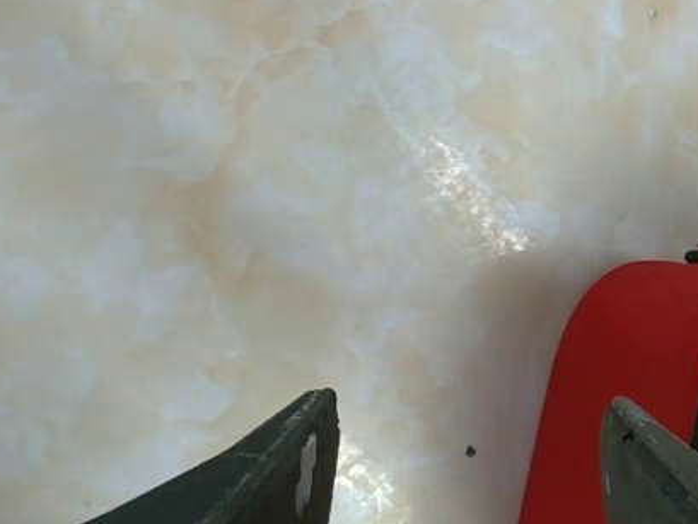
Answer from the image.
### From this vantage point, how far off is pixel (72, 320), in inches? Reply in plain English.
The depth of pixel (72, 320) is 9 in.

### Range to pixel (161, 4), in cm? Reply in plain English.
Pixel (161, 4) lies at roughly 23 cm from the camera.

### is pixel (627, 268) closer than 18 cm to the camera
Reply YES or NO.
NO

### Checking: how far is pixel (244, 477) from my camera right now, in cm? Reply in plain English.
Measured from the camera, pixel (244, 477) is 10 cm away.

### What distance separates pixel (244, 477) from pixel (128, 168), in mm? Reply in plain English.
As the crow flies, pixel (244, 477) to pixel (128, 168) is 150 mm.

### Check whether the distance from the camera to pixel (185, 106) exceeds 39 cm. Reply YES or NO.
NO

